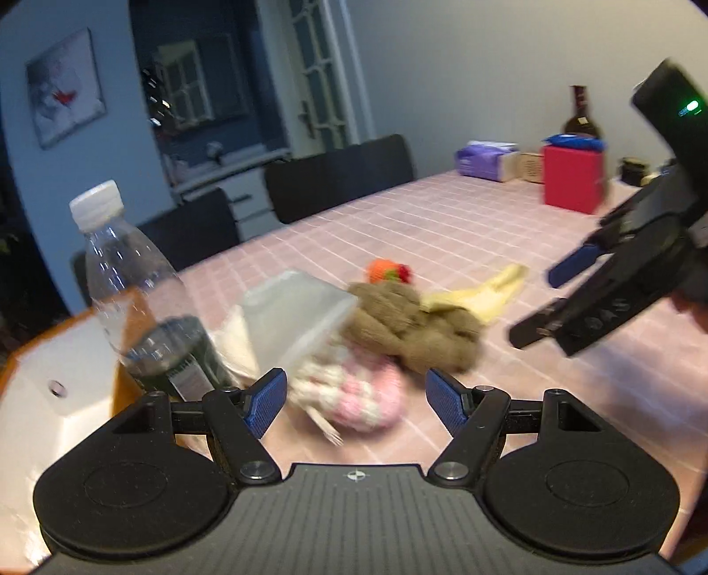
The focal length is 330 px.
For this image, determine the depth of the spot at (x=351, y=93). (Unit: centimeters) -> around 115.1 cm
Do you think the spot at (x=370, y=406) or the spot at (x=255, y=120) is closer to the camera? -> the spot at (x=370, y=406)
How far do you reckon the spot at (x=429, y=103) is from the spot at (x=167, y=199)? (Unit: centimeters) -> around 146.6 cm
